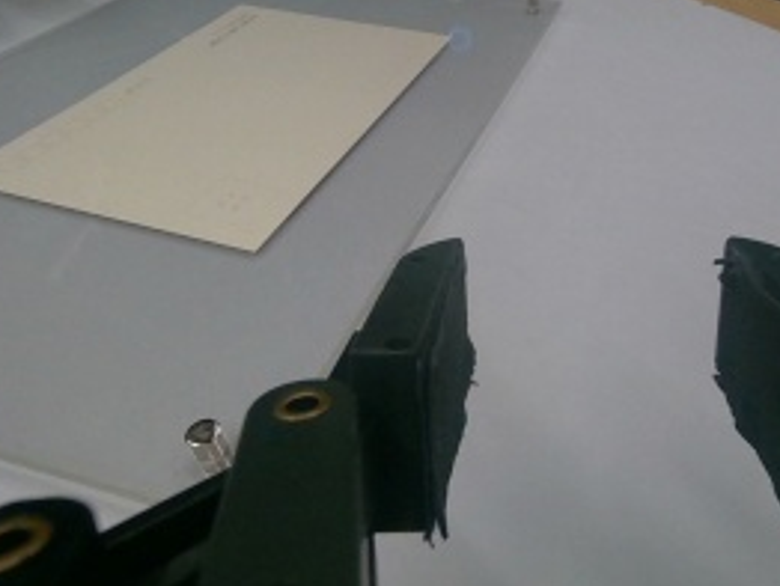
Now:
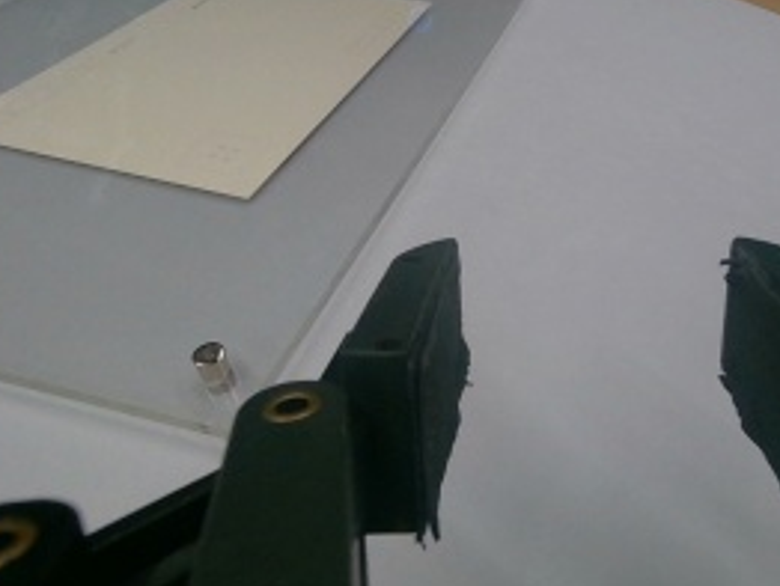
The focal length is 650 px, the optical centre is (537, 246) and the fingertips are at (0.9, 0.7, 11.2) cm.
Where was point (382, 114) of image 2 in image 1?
[397, 157]
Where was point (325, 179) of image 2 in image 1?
[336, 230]
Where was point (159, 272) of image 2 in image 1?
[158, 334]
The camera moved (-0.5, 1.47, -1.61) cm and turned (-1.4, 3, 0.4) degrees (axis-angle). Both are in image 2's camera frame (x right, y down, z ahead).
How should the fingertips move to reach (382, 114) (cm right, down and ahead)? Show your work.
In image 1: (397, 157)
Lens distortion: small
Corrected for the turn = (397, 157) rotated by (1.4, -3, -0.4) degrees = (360, 141)
Disparity in y = 141 - 114 = 27 px
Pixels from centre = 141 - 246 = -105 px
Depth = (focal length · move down - pixels from centre · move ahead) / disparity = (650 · 1.47 - (-105) · (-1.61)) / 27 = (955.5 - 169.05) / 27 = 786.45 / 27 = 29.1 cm
Right of the camera = (x - centre x) · depth / focal length = (382 - 537) · 29.1 / 650 = -6.9 cm
Down from the camera = (y - centre y) · depth / focal length = (114 - 246) · 29.1 / 650 = -5.9 cm
From the fingertips = (right, down, depth) - fingertips = (-6.9, -5.9, 29.1) - (0.9, 0.7, 11.2) = (-7.8, -6.6, 17.9) cm
If I closed now, would that point be between the fingertips? no
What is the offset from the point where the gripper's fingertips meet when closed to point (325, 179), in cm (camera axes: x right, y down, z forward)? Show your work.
In image 1: (336, 230)
Lens distortion: small
Corrected for the turn = (336, 230) rotated by (1.4, -3, -0.4) degrees = (298, 215)
Disparity in y = 215 - 179 = 36 px
Pixels from centre = 215 - 246 = -31 px
Depth = (focal length · move down - pixels from centre · move ahead) / disparity = (650 · 1.47 - (-31) · (-1.61)) / 36 = (955.5 - 49.91) / 36 = 905.59 / 36 = 25.2 cm
Right of the camera = (x - centre x) · depth / focal length = (325 - 537) · 25.2 / 650 = -8.2 cm
Down from the camera = (y - centre y) · depth / focal length = (179 - 246) · 25.2 / 650 = -2.6 cm
From the fingertips = (right, down, depth) - fingertips = (-8.2, -2.6, 25.2) - (0.9, 0.7, 11.2) = (-9.1, -3.3, 14.0) cm
If I closed now, would that point be between the fingertips? no
